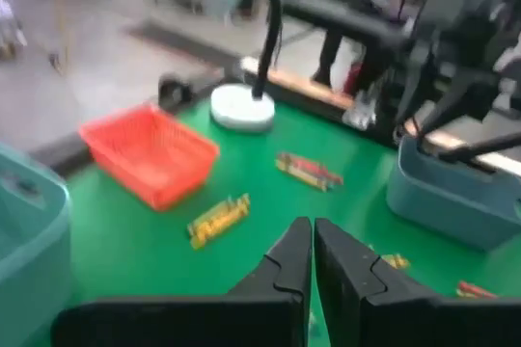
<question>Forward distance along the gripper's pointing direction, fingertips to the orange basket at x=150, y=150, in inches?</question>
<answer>14.6</answer>
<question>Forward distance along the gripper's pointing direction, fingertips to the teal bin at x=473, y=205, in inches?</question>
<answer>11.4</answer>
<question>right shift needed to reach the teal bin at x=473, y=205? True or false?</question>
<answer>True</answer>
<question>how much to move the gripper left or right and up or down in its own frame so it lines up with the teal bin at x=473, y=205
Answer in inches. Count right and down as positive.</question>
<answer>(9.7, 5.0)</answer>
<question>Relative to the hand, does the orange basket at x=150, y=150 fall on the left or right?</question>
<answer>left</answer>
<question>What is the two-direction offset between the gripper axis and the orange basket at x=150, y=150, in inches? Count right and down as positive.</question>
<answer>(-8.7, 2.8)</answer>
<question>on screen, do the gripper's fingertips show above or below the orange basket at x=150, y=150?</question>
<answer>Below</answer>
